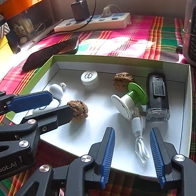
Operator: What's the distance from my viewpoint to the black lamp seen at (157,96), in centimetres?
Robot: 15cm, roughly.
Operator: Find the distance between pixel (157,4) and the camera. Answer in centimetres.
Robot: Around 38cm.
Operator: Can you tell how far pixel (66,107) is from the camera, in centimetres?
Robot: 14cm from the camera.
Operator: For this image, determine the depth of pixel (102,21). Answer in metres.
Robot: 0.36m from the camera.
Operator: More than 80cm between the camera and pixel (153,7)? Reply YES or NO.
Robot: NO
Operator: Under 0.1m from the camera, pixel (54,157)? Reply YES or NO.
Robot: NO
